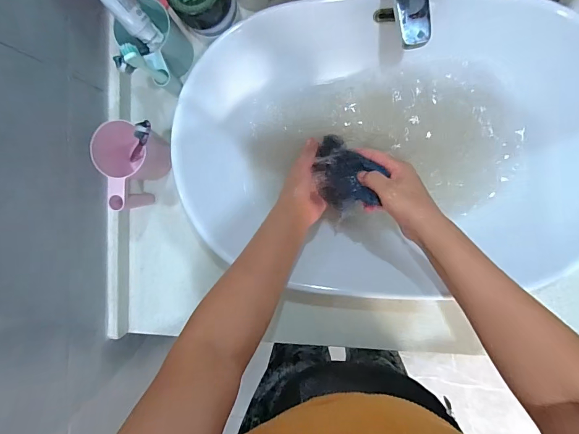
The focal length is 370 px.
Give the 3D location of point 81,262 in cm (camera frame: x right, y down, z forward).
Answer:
(-28.0, 6.0, 48.1)

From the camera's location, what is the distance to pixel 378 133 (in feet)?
1.879

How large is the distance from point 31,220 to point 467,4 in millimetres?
608

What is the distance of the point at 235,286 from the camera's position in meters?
0.393

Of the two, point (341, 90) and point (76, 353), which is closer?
point (76, 353)

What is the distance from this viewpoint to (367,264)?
1.819 feet

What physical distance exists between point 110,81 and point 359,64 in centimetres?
37.0

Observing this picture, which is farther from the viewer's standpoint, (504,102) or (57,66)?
(504,102)

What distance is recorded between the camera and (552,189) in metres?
0.521

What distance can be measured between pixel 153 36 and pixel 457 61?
42.5 cm

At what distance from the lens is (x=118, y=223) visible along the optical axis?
0.544 metres

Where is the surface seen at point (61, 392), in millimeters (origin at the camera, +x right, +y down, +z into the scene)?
(-281, 216, 441)

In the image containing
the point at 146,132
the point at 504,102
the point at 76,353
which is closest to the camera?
the point at 146,132

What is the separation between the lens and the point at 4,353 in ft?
1.162

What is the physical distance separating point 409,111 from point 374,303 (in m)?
0.298

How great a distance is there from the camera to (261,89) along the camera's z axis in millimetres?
545

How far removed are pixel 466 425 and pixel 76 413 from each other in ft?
4.401

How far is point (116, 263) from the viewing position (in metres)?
0.544

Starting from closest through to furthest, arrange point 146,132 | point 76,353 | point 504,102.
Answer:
point 146,132
point 76,353
point 504,102

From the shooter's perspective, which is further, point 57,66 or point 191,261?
point 191,261

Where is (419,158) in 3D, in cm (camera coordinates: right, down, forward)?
(20.2, -9.3, 57.9)

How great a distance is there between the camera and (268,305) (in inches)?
16.33

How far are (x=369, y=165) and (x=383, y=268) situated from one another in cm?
16.7
